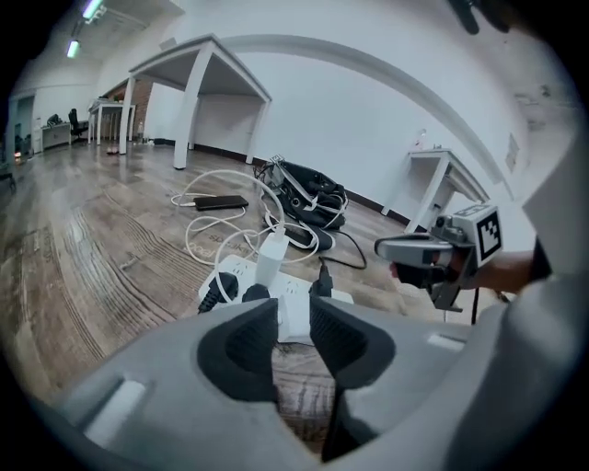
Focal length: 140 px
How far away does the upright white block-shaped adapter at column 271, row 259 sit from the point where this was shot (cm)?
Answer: The camera is 15.3 centimeters from the upright white block-shaped adapter at column 271, row 259.
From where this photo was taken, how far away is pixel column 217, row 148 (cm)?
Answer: The depth is 143.0 centimeters.
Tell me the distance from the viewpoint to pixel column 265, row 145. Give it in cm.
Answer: The depth is 135.6 centimeters.
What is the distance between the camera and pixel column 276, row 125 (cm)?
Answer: Roughly 124.3 centimeters from the viewpoint.
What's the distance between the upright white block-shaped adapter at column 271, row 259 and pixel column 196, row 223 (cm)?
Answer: Looks like 26.6 centimeters.
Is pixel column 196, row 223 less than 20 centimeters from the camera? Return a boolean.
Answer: False
